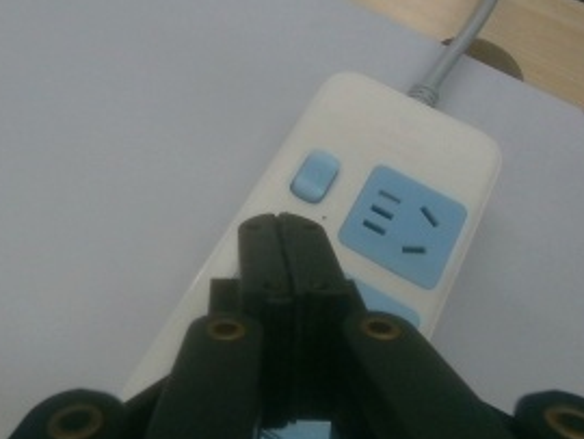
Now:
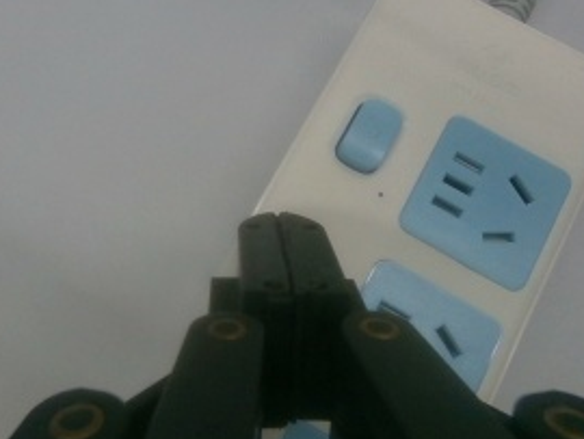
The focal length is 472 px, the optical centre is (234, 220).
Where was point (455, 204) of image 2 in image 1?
[380, 226]
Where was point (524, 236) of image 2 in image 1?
[434, 250]
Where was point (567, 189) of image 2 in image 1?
[464, 217]
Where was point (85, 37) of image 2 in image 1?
[108, 115]
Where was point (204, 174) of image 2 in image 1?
[193, 214]
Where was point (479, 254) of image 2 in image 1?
[400, 262]
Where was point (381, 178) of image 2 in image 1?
[324, 206]
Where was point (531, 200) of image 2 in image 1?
[437, 224]
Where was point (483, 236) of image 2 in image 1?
[403, 249]
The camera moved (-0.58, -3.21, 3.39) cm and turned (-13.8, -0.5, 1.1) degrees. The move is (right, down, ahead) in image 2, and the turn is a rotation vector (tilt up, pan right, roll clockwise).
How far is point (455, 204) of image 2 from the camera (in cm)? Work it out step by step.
In image 1: (380, 226)
Lens distortion: small
With the camera's turn undone = (380, 226) rotated by (13.8, 0.5, -1.1) degrees = (388, 107)
Shift in y = 107 - 204 = -97 px
Pixels from centre = 107 - 220 = -113 px
Depth = (focal length · move down - pixels from centre · move ahead) / shift = (472 · (-3.21) - (-113) · 3.39) / (-97) = (-1515.12 - (-383.07)) / (-97) = -1132.05 / (-97) = 11.7 cm
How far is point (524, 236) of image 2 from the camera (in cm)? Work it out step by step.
In image 1: (434, 250)
Lens distortion: small
With the camera's turn undone = (434, 250) rotated by (13.8, 0.5, -1.1) degrees = (441, 131)
Shift in y = 131 - 236 = -105 px
Pixels from centre = 131 - 220 = -89 px
Depth = (focal length · move down - pixels from centre · move ahead) / shift = (472 · (-3.21) - (-89) · 3.39) / (-105) = (-1515.12 - (-301.71)) / (-105) = -1213.41 / (-105) = 11.6 cm
